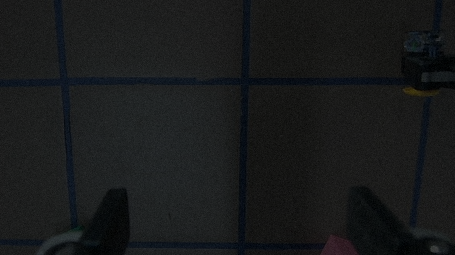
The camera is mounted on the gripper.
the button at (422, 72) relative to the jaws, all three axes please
right by 8.9 in, up by 0.9 in, forward by 11.0 in
